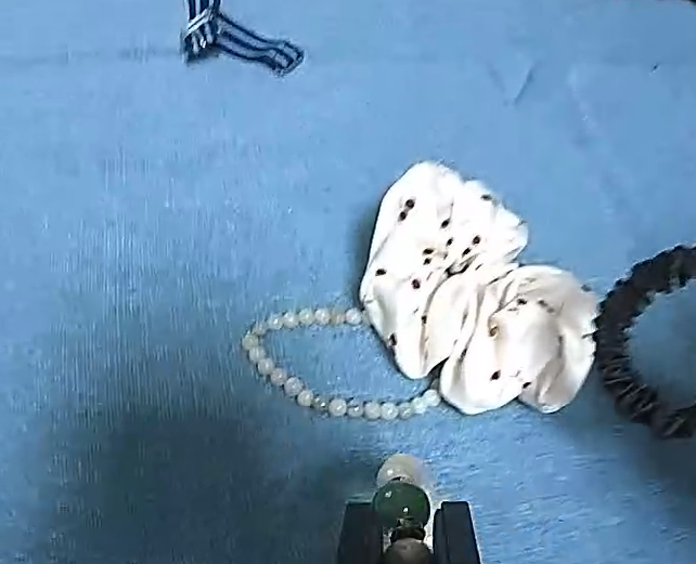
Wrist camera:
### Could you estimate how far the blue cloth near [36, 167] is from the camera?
0.271 meters

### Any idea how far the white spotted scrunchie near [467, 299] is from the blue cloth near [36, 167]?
0.196 meters

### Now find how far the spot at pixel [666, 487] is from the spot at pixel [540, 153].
0.180 meters

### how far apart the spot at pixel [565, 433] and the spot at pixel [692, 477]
0.052 meters

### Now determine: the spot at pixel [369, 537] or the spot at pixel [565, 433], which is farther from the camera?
the spot at pixel [565, 433]

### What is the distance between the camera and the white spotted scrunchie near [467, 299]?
0.211 meters

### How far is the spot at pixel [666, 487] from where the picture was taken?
0.205 meters

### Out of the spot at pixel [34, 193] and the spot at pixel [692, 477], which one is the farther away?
the spot at pixel [34, 193]

